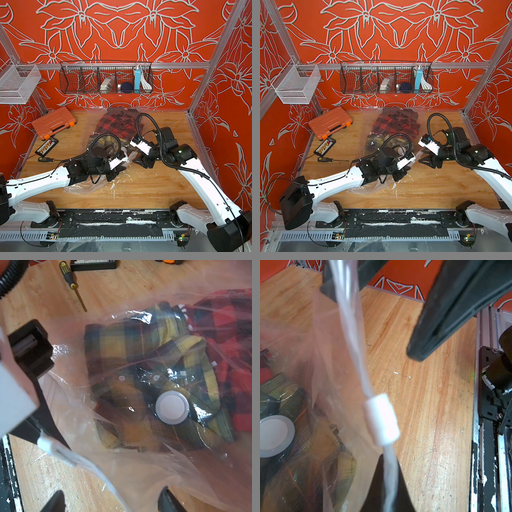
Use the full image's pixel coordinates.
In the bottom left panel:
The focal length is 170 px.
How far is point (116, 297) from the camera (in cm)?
48.5
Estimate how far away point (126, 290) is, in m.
0.49
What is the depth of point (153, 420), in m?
0.33
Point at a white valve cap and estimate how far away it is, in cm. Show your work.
Location: (172, 408)
Opposite edges: (160, 419), (183, 396)
Size in the image = sqrt((183 - 160)^2 + (419 - 396)^2) = 33 px
True size: about 6.0 cm
Distance = focal length * true size / size in the image = 170 * 6.0 / 33 = 30.9 cm
